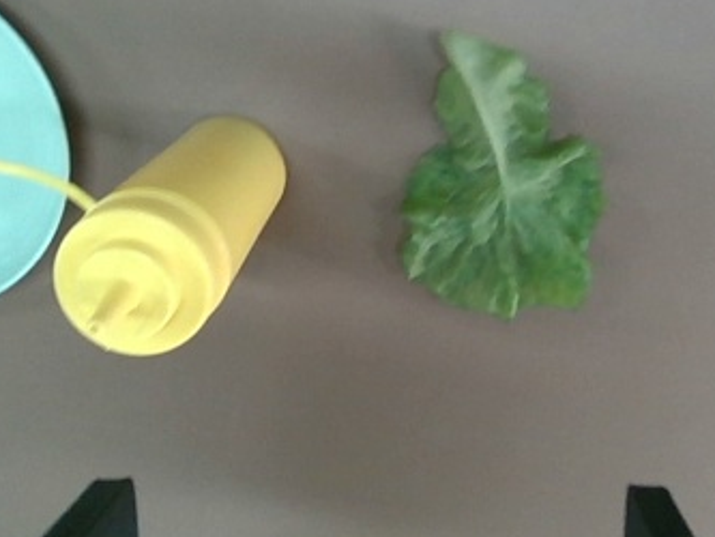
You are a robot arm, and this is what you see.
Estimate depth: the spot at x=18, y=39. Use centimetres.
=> 44.1 centimetres
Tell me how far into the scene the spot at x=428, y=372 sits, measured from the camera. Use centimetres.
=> 52.1 centimetres
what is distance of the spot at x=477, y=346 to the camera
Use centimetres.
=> 51.1 centimetres
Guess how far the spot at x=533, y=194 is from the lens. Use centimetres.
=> 45.9 centimetres
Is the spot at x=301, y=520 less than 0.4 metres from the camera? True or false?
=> False
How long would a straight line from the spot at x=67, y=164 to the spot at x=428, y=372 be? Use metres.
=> 0.242 metres
